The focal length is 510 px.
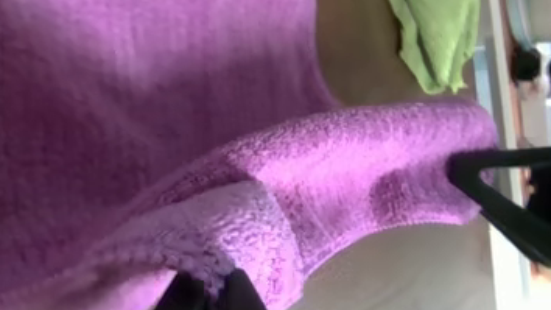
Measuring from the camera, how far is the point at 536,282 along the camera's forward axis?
114.7cm

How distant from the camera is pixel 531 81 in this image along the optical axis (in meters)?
1.185

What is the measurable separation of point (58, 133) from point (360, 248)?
304 millimetres

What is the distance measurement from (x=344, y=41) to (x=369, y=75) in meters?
0.057

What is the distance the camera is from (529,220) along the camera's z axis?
0.903 feet

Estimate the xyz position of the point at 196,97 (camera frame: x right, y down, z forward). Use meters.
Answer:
(-0.041, -0.030, 0.256)

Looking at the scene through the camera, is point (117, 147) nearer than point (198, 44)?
Yes

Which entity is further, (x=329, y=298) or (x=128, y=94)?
(x=329, y=298)

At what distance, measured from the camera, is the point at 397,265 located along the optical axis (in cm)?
51.0

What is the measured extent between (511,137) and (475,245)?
1.380 feet

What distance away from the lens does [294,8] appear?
1.103 ft

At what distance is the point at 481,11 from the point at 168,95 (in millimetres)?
1074

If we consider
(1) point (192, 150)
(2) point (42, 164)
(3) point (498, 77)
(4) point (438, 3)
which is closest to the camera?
(2) point (42, 164)

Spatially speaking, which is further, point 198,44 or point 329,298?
point 329,298

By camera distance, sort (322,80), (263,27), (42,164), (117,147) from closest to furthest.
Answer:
(42,164), (117,147), (263,27), (322,80)

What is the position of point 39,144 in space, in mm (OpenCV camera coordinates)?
(-88, -4, 178)

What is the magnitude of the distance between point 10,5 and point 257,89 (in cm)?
15.8

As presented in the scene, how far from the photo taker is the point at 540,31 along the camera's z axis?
3.905 ft

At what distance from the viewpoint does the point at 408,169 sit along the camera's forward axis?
257 mm

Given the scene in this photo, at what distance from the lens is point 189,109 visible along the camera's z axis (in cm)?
25.0

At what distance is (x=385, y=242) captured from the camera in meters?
0.486

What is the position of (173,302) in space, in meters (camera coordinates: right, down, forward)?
(-0.016, 0.022, 0.078)

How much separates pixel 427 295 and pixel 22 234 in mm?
499
